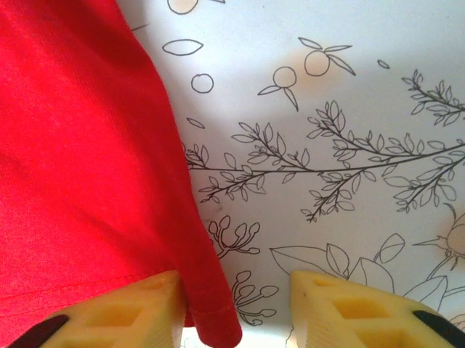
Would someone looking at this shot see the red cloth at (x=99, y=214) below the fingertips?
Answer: No.
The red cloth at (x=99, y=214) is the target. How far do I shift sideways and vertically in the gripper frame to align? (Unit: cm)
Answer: Shift 4.5cm left and 2.2cm up.
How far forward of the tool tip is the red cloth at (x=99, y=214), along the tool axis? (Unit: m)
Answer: 0.007m in the pointing direction.
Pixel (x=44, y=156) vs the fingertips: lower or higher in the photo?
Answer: Pixel (x=44, y=156) is higher in the photo.
